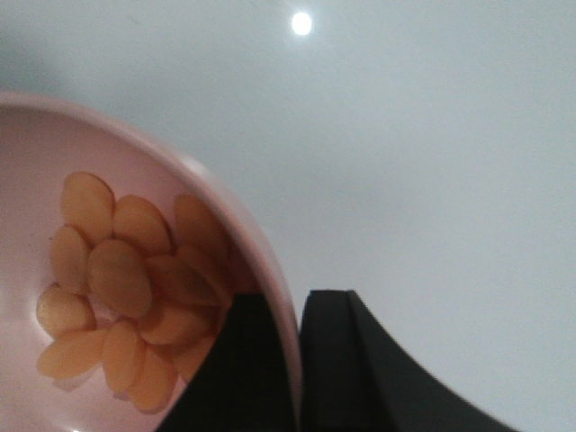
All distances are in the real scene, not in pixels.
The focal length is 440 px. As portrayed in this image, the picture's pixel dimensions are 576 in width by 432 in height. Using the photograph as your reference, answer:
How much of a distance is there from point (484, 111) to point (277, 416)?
0.252 m

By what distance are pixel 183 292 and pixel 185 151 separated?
154 millimetres

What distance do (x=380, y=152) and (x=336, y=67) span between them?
0.205ft

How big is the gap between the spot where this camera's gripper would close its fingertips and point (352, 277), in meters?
0.143

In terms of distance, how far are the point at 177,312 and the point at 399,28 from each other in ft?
0.750

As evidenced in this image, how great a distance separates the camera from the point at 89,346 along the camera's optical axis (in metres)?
0.155

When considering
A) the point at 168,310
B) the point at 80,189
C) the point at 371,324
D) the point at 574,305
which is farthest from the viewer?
the point at 574,305

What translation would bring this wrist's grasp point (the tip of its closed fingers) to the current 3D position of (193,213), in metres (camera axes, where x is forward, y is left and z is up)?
(0.015, 0.030, 0.029)

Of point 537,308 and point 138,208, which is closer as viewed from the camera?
point 138,208

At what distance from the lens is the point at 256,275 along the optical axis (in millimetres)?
235

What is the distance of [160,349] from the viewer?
15.0cm

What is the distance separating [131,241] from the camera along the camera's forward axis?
5.41 inches

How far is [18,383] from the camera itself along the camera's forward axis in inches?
5.95

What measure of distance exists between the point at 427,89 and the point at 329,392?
0.240 meters

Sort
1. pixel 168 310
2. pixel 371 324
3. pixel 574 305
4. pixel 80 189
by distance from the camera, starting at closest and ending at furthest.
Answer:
pixel 371 324 → pixel 80 189 → pixel 168 310 → pixel 574 305

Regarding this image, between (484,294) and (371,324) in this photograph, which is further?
(484,294)

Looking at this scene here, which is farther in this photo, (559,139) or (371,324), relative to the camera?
(559,139)

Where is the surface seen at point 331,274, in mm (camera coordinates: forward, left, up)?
(256, -27, -40)

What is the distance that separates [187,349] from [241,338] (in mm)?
65

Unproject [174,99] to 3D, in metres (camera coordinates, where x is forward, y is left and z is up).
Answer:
(0.289, 0.072, 0.069)

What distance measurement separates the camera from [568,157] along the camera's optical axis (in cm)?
26.6

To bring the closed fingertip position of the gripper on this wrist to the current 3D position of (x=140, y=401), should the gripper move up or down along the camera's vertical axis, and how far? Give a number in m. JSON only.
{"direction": "down", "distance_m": 0.035}

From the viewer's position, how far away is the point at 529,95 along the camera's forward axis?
0.895 ft

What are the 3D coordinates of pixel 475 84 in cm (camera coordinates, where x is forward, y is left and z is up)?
(27.6, -11.7, 7.5)

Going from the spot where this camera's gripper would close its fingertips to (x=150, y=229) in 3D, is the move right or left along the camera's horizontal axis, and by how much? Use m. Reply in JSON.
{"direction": "left", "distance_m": 0.043}

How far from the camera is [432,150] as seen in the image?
27.1cm

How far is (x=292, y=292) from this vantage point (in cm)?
25.5
